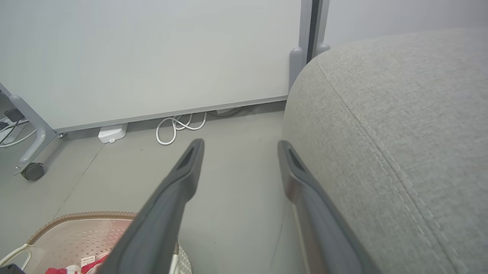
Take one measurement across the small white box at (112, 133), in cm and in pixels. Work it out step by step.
Actual span ≈ 10.3 cm
Edge pixels: (98, 135), (125, 132)
Apparent span = sqrt((125 - 98)^2 + (135 - 132)^2) = 27 px
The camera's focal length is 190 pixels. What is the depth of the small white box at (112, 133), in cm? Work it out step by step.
Depth = focal length * actual span / apparent span = 190 * 10.3 / 27 = 72.5 cm
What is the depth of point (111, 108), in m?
0.655
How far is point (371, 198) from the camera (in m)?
0.128
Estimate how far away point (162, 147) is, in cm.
66.6
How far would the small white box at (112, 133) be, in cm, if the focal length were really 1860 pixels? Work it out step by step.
Depth = focal length * actual span / apparent span = 1860 * 10.3 / 27 = 709.6 cm
